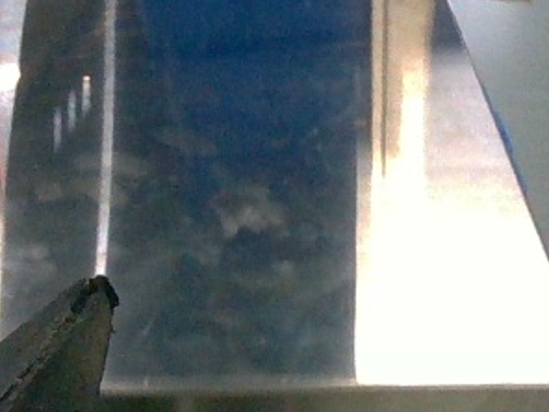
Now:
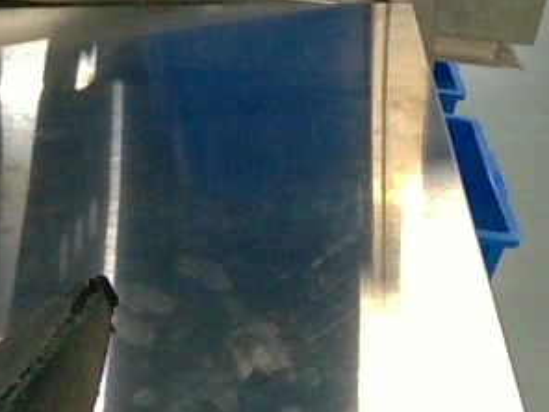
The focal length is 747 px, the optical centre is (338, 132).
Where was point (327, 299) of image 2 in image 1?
[324, 165]
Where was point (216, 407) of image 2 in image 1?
[195, 261]
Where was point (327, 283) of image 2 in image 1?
[323, 150]
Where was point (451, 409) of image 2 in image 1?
[466, 263]
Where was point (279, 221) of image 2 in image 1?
[271, 98]
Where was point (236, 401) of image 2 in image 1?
[219, 256]
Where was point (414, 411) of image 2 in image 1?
[424, 265]
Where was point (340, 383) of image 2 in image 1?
[339, 239]
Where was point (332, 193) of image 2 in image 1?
[331, 75]
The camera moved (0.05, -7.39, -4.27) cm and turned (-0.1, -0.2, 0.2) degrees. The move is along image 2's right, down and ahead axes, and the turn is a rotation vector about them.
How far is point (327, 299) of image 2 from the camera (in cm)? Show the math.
Same point in image 1: (324, 165)
Lens distortion: small
With the camera's turn undone = (324, 165) rotated by (0.1, 0.2, -0.2) degrees = (327, 164)
Disparity in y = 164 − 299 = -135 px
Pixels from centre = 164 − 132 = 32 px
Depth = (focal length × move down − pixels from centre × move ahead) ÷ disparity = (747 × (-7.39) − 32 × (-4.27)) ÷ (-135) = (-5520.33 − (-136.64)) ÷ (-135) = -5383.69 ÷ (-135) = 39.9 cm
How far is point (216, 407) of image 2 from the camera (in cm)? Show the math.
Same point in image 1: (195, 261)
Lens distortion: small
With the camera's turn undone = (195, 261) rotated by (0.1, 0.2, -0.2) degrees = (198, 260)
Disparity in y = 260 − 407 = -147 px
Pixels from centre = 260 − 132 = 128 px
Depth = (focal length × move down − pixels from centre × move ahead) ÷ disparity = (747 × (-7.39) − 128 × (-4.27)) ÷ (-147) = (-5520.33 − (-546.56)) ÷ (-147) = -4973.77 ÷ (-147) = 33.8 cm
